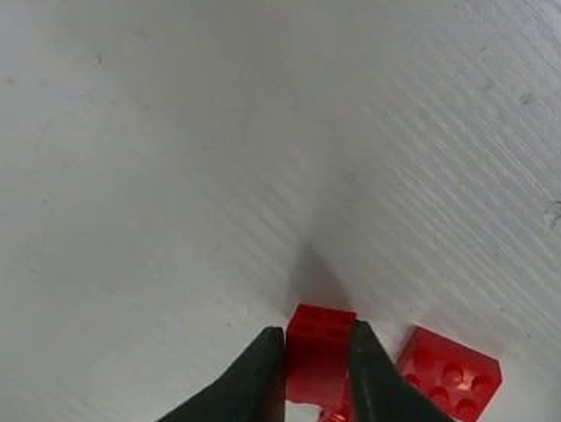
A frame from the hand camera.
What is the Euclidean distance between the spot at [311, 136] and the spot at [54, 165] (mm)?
I get 66 millimetres.

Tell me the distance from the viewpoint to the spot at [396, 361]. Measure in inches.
About 4 inches.

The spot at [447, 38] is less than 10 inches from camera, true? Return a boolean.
true

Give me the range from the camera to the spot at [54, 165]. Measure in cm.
It's 16 centimetres away.

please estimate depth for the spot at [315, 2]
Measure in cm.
I'd estimate 13 centimetres.

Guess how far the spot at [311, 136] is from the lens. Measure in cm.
14 centimetres, roughly.

